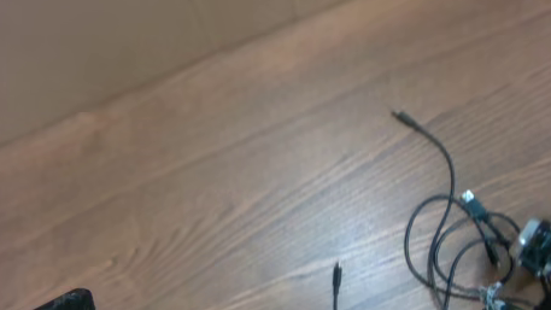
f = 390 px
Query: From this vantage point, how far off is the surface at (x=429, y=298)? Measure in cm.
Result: ~47.8 centimetres.
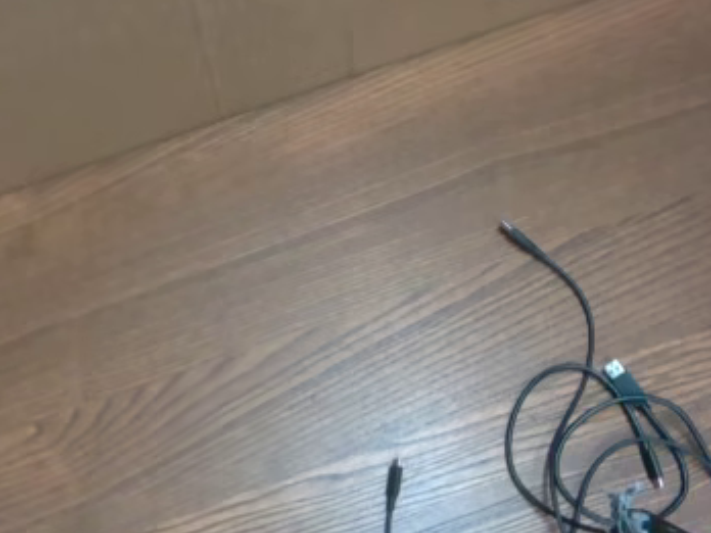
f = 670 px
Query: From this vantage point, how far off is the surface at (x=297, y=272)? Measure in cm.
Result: ~62.3 centimetres.
